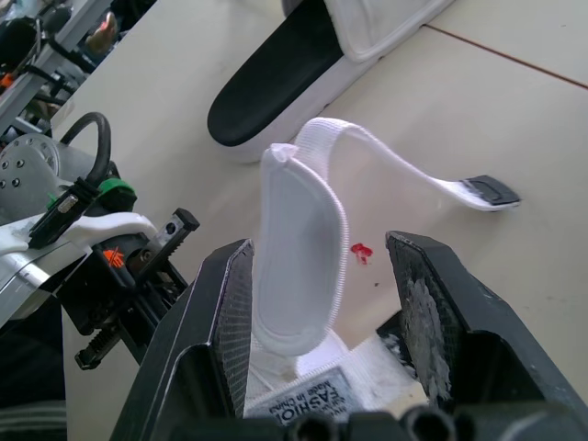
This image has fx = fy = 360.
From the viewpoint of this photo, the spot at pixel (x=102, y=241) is 7 in away.
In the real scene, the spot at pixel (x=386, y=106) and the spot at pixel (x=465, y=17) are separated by 3 in, point to point.
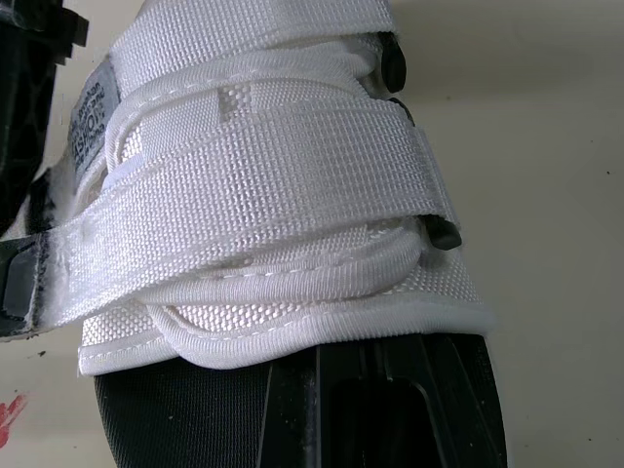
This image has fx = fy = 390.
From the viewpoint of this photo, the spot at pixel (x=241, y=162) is 3 in away.
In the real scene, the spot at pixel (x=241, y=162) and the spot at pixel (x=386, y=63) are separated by 2 in, point to point.
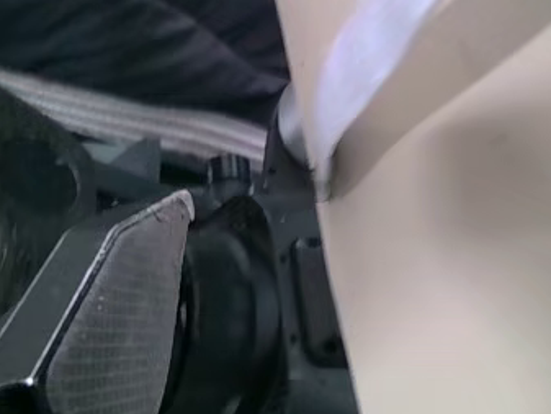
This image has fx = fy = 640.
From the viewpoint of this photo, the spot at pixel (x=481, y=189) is 5 in away.
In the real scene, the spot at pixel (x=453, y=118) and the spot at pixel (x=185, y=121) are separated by 24 in, point to point.
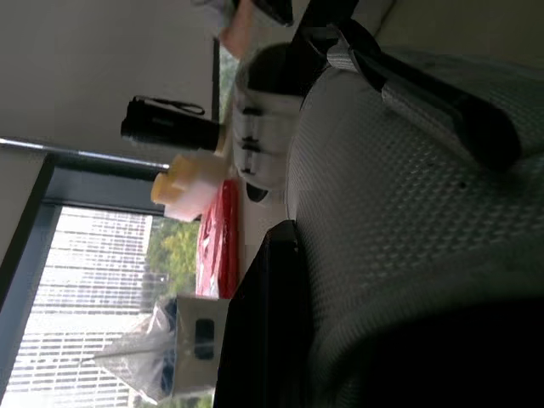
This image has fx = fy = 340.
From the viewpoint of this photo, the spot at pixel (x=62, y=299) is 42 in away.
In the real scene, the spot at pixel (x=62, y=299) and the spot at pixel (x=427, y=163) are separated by 50 in, point to point.
